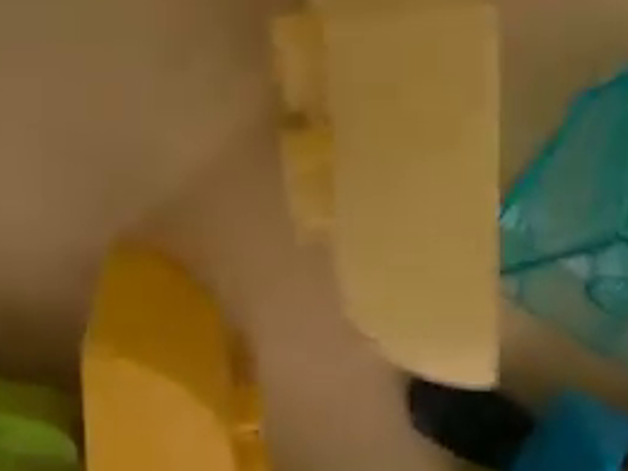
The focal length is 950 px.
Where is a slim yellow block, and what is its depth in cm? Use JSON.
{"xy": [387, 59], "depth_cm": 10.8}
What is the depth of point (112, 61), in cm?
13.9
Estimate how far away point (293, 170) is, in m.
0.119
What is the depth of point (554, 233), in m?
0.134
